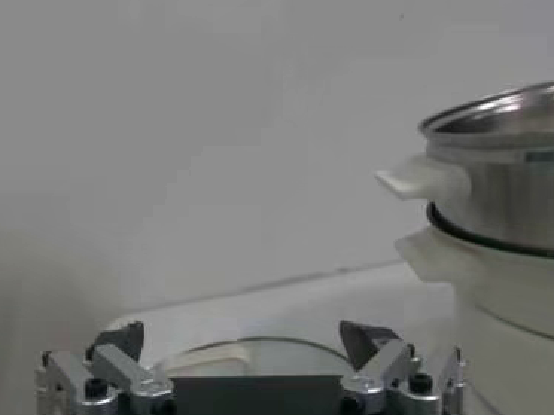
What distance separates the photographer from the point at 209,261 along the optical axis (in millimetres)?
730

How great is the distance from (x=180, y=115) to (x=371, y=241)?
0.32m

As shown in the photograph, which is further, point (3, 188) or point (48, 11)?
point (3, 188)

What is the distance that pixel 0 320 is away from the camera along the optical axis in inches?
29.78

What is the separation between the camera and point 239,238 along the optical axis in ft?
2.37

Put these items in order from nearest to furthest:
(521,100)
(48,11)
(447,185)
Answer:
(447,185) → (521,100) → (48,11)

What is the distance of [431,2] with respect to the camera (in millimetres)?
649

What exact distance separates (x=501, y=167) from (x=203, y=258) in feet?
1.62

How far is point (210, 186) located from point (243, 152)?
0.224 feet

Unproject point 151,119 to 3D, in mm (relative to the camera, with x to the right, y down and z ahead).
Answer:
(-179, -124, 683)

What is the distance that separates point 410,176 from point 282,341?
0.897 feet

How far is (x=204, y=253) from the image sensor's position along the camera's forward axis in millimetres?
727

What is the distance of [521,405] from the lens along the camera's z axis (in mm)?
349

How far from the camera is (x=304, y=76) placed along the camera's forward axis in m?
0.67

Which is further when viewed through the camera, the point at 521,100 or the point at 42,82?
the point at 42,82

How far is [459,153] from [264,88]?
386 mm

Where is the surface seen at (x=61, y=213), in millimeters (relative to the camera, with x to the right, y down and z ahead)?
(-328, 9, 715)

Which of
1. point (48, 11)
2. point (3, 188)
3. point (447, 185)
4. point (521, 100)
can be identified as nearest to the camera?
point (447, 185)

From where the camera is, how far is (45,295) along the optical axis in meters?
0.75

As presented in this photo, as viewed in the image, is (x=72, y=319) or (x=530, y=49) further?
(x=72, y=319)

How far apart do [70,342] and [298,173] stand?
1.506ft

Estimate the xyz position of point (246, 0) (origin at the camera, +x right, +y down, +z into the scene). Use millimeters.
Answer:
(-41, -270, 648)

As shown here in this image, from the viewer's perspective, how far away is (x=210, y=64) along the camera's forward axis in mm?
666
